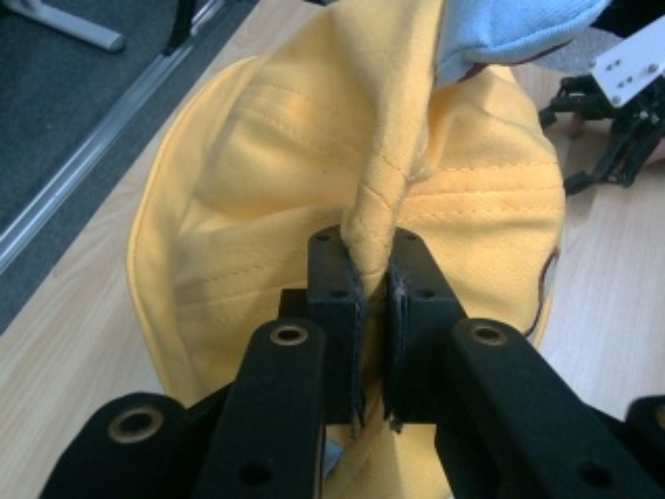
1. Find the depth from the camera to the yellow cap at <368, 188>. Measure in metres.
0.094
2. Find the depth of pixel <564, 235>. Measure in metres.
0.468
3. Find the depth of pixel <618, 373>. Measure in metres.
0.410
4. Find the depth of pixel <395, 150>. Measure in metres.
0.093
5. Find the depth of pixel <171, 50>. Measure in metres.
1.445
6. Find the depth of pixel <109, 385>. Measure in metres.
0.406
